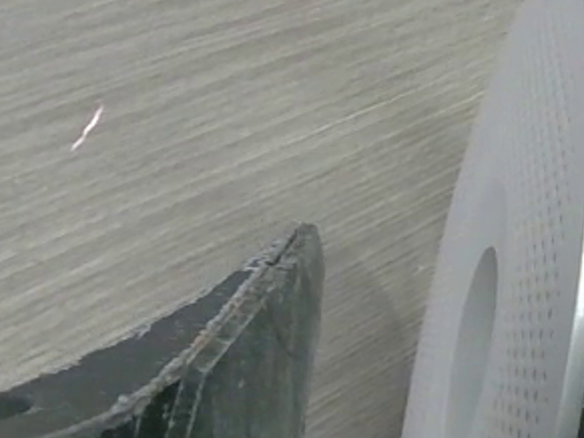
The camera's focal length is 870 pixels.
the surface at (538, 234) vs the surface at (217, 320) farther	the surface at (538, 234)
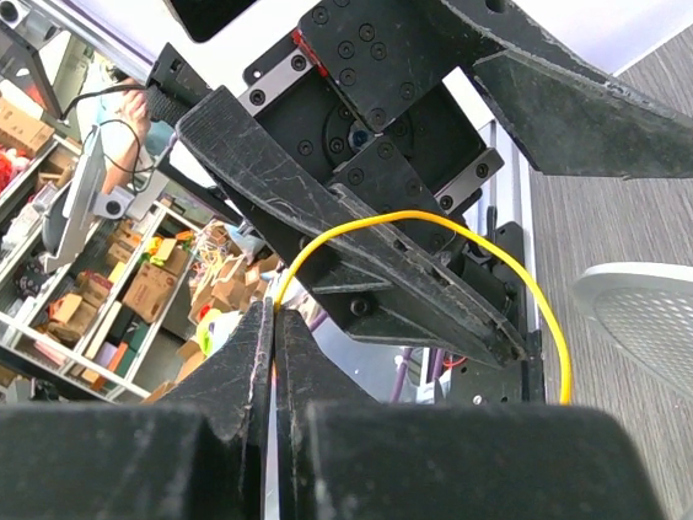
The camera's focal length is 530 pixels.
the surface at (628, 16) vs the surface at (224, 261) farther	the surface at (224, 261)
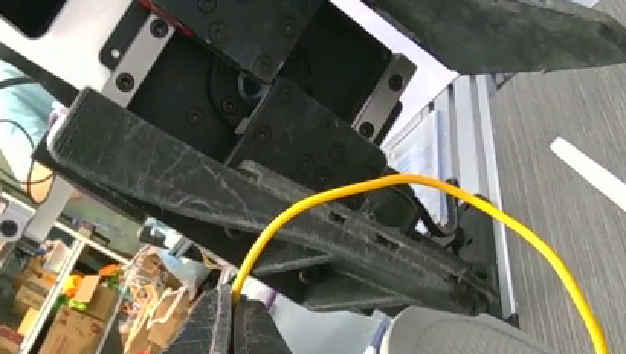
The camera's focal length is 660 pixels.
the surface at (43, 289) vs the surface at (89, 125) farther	the surface at (43, 289)
